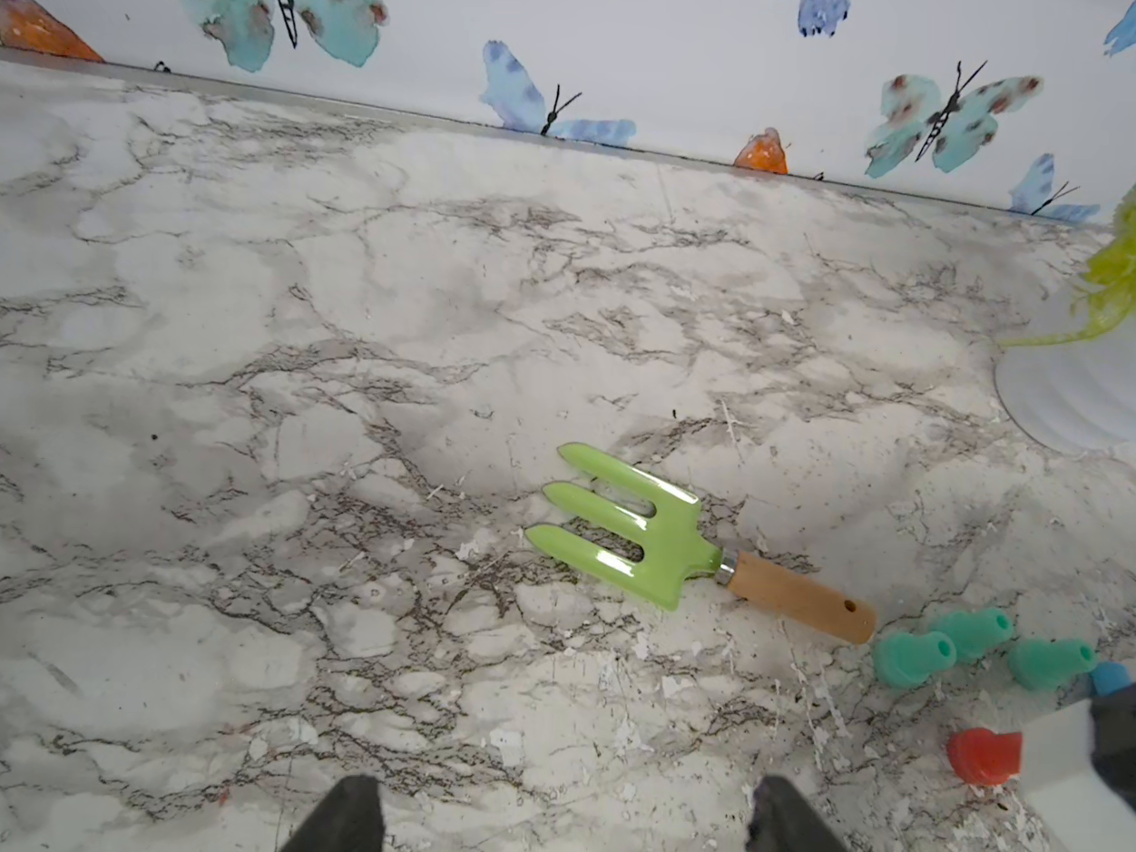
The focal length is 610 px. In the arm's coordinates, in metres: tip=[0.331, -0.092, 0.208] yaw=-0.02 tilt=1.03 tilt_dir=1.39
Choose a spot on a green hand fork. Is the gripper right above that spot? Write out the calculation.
Green hand fork: at (679, 553)
Going straight down, the gripper lands at: (436, 828)
Offset right in the image ≈ 0.119 m
Offset up in the image ≈ 0.123 m
Image right, in the arm's axes = (cos(yaw), sin(yaw)) = (cos(-0.02), sin(-0.02)) = (1.000, -0.020)
Image up, in the arm's axes = (-sin(yaw), cos(yaw)) = (0.020, 1.000)
Move = offset right · image right + offset up · image up = 0.119 · (1.000, -0.020) + 0.123 · (0.020, 1.000) = (0.121, 0.121) m
Goal = tip + move = (0.331, -0.092) + (0.121, 0.121) = (0.452, 0.029) m
Length of the move = √(0.121² + 0.121²) = 0.171 m
Lined up (within 0.02 m)? 0.171 ≥ 0.02, so no
